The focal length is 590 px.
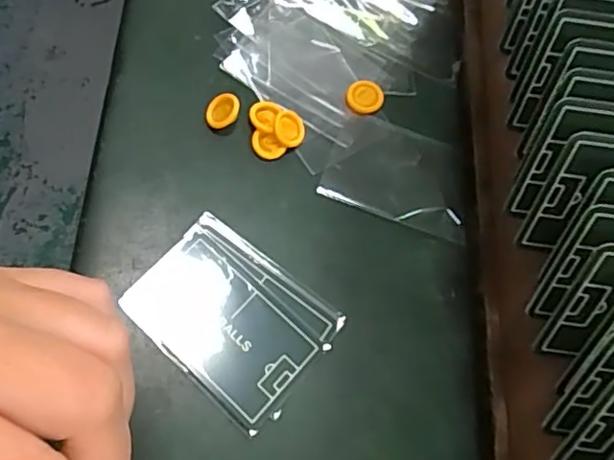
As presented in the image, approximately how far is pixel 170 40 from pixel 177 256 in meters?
0.141

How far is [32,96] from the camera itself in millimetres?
1117

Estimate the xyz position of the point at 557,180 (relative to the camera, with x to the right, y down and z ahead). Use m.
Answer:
(0.091, -0.019, 0.242)

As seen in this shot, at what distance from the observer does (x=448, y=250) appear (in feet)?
1.070

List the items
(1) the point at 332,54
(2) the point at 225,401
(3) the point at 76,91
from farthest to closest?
(3) the point at 76,91 > (1) the point at 332,54 > (2) the point at 225,401

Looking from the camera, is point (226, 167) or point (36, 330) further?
point (226, 167)

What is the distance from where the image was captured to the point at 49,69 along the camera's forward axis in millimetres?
1140

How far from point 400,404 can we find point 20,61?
114.0cm

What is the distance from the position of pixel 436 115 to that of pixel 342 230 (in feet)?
0.305

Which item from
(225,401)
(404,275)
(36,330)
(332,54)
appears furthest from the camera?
(332,54)

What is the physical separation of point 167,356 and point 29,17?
47.16 inches

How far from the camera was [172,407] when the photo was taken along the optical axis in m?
0.272

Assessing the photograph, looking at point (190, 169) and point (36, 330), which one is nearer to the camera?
point (36, 330)

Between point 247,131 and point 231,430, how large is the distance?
156mm

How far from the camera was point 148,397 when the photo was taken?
27.0 centimetres

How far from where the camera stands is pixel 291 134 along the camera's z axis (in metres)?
0.327

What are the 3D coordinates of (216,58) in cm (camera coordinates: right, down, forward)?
(-5.5, -10.3, 34.4)

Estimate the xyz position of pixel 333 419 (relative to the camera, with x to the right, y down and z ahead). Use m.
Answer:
(0.010, 0.087, 0.285)

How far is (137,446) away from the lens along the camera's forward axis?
26.4 cm

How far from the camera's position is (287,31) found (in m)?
0.353

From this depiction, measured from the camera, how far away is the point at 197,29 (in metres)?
0.350

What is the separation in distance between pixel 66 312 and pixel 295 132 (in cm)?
20.5

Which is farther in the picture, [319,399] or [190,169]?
[190,169]
